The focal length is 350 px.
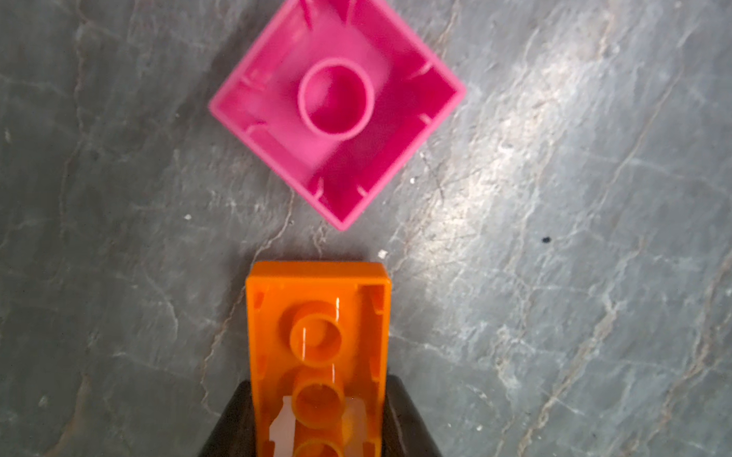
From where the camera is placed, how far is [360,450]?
92mm

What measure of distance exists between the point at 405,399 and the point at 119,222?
0.269 ft

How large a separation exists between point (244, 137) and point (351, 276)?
3.6cm

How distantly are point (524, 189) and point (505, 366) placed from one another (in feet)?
0.15

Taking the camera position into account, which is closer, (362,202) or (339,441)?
(362,202)

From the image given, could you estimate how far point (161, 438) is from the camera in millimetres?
97

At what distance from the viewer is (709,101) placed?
9.0 cm

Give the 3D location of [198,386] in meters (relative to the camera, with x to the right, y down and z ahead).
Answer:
(-0.047, 0.041, 0.094)

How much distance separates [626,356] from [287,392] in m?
0.09

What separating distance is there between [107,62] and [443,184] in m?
0.08

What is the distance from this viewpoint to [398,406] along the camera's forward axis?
3.43 inches

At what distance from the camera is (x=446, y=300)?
96 millimetres

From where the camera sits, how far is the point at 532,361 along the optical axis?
0.10 meters

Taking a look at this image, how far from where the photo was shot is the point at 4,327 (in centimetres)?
8.3

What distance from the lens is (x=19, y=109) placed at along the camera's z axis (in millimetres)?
70

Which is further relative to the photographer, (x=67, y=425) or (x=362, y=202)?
(x=67, y=425)

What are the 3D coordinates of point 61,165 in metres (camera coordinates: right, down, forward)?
(-0.074, -0.014, 0.075)

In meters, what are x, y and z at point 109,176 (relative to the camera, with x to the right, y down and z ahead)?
(-0.063, -0.012, 0.077)

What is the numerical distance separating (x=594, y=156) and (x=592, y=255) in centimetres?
2.3

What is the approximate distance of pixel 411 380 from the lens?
0.10m

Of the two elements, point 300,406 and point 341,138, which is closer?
point 341,138
